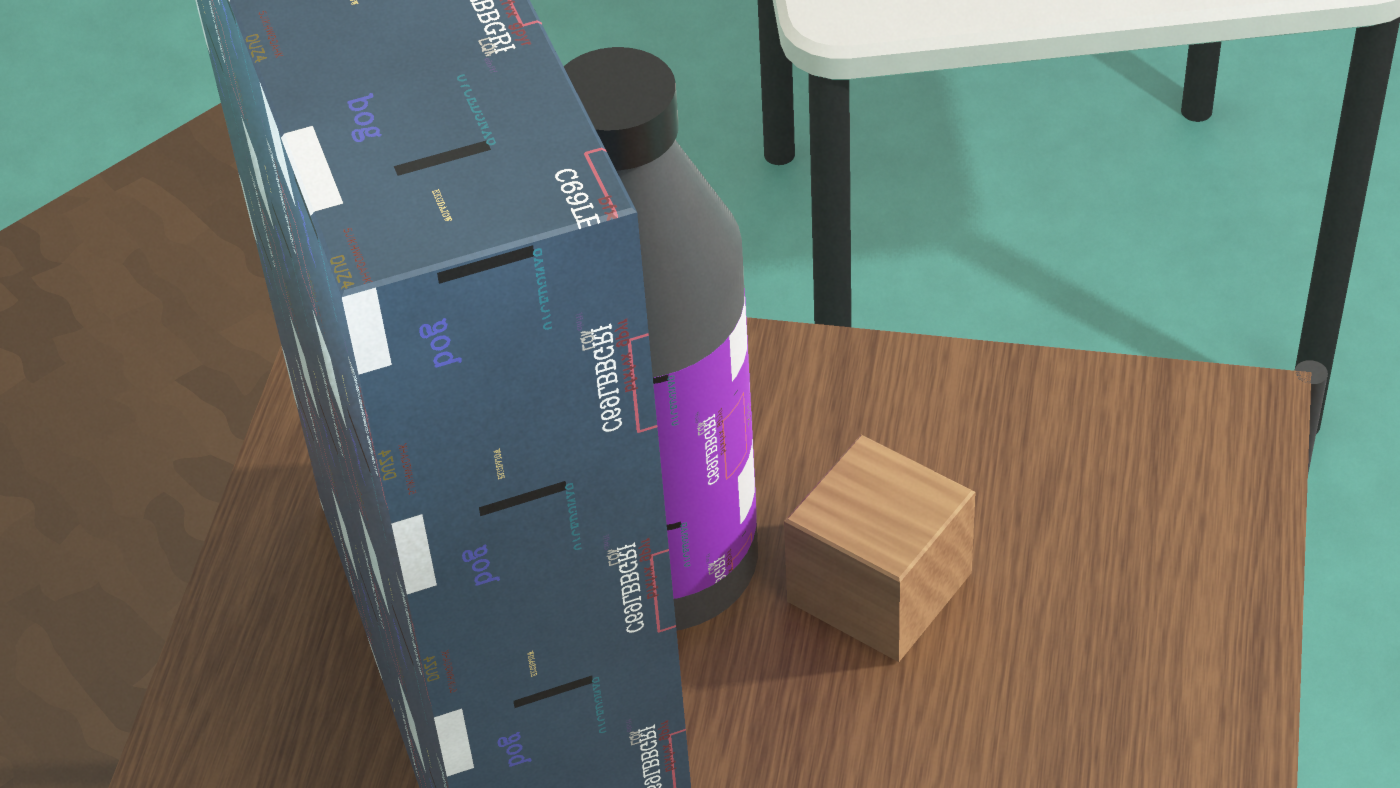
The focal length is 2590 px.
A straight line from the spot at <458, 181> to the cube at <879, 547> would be 26 centimeters long.
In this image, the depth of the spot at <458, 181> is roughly 48 centimeters.
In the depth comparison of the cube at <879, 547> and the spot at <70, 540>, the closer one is the cube at <879, 547>.
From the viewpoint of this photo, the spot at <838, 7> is 176 centimeters away.
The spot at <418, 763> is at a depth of 67 centimeters.
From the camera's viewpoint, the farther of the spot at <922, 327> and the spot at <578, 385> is the spot at <922, 327>.
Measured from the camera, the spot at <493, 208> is 47 centimeters away.
